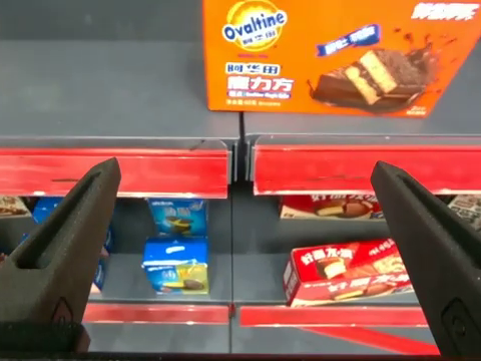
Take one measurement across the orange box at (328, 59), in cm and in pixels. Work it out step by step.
True size ≈ 18.7 cm
Endpoints: (204, 59), (466, 59)
Apparent size = 466 - 204 = 262 px
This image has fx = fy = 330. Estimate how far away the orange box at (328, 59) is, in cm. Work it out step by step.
Depth = focal length * true size / apparent size = 330 * 18.7 / 262 = 23.6 cm
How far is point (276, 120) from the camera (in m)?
0.275
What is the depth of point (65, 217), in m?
0.092
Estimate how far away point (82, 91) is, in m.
0.293
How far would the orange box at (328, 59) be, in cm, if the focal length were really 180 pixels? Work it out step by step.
Depth = focal length * true size / apparent size = 180 * 18.7 / 262 = 12.8 cm
